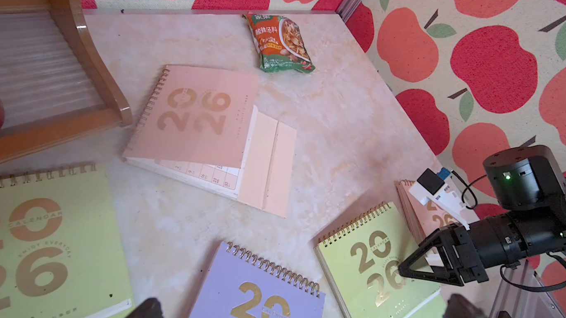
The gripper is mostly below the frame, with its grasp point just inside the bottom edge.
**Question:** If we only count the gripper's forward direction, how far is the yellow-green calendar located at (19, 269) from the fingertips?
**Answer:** 104 mm

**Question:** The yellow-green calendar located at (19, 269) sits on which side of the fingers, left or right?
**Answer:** Left

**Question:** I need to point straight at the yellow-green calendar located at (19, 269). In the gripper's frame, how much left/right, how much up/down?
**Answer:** Left by 236 mm and down by 100 mm

